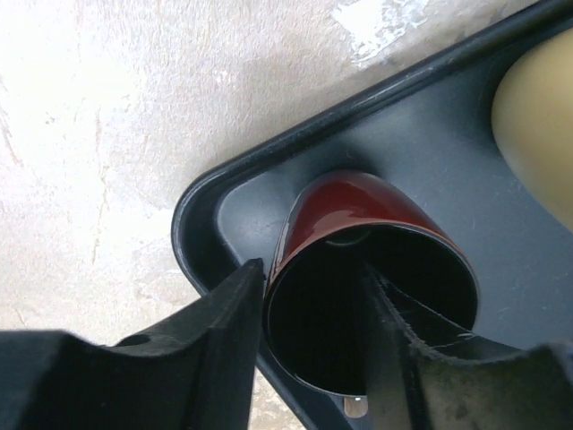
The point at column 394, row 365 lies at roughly 7.7 cm from the camera.
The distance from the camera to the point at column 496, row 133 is 16.6 cm.
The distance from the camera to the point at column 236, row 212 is 19.6 cm.
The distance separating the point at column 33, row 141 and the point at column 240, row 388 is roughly 15.5 cm.
